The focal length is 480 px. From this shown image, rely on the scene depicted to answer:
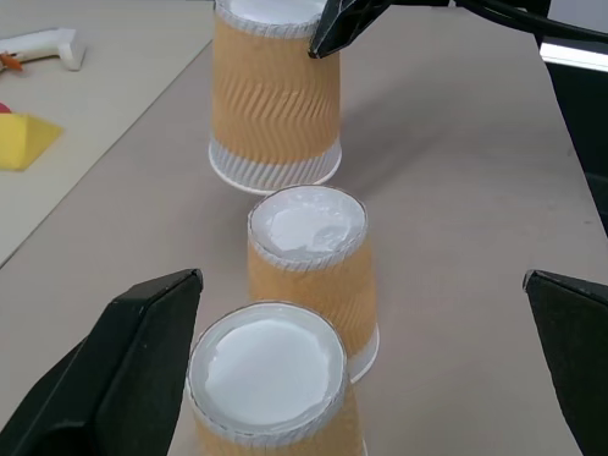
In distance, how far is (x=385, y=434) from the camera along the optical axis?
8.52 inches

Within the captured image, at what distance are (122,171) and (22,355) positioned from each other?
0.594 feet

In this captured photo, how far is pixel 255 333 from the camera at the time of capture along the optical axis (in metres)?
0.17

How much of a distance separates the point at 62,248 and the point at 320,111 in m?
0.21

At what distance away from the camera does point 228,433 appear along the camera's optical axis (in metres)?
0.14

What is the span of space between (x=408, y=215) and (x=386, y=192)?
0.100ft

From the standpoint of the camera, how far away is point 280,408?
14.6 centimetres

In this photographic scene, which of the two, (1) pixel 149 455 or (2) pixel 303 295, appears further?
(2) pixel 303 295

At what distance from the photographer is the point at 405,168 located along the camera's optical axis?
38.3cm

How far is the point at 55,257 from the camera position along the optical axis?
1.082ft

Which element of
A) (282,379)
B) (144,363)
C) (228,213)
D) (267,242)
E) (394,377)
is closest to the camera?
(144,363)

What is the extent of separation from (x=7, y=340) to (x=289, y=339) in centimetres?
20.1

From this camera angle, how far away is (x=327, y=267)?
0.20m

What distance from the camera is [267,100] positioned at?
0.24 metres

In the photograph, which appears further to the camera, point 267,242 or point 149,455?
point 267,242

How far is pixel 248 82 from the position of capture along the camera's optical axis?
234 millimetres

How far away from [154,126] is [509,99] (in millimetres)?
339

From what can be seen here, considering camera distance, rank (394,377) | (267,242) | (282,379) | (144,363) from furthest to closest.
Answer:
(394,377) → (267,242) → (282,379) → (144,363)

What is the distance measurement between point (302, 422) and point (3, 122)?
40.9 cm

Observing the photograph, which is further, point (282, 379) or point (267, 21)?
point (267, 21)

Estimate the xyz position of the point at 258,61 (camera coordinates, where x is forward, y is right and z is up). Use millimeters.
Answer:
(227, -21, 76)

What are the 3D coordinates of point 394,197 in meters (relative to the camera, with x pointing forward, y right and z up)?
(0.355, 0.067, 0.022)

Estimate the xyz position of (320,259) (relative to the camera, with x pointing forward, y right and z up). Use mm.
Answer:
(198, 7, -13)
